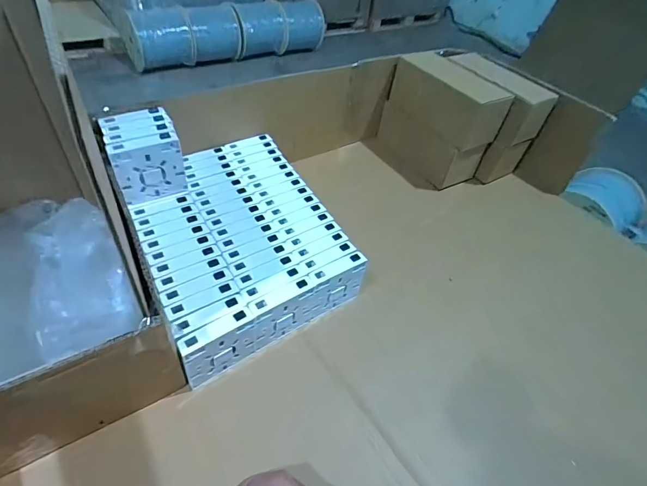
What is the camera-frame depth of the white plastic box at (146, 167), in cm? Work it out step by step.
Edges: (114, 176), (183, 160)
Actual size across the line of sight ≈ 9.7 cm
Apparent size = √((183 − 114)² + (176 − 160)²) = 71 px
Focal length ≈ 380 px
Depth = focal length × actual size / apparent size = 380 × 9.7 / 71 = 51.9 cm
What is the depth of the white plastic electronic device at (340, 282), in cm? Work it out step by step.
Edges: (360, 252), (322, 313)
Actual size across the line of sight ≈ 10.1 cm
Apparent size = √((360 − 322)² + (313 − 252)²) = 72 px
Depth = focal length × actual size / apparent size = 380 × 10.1 / 72 = 53.3 cm
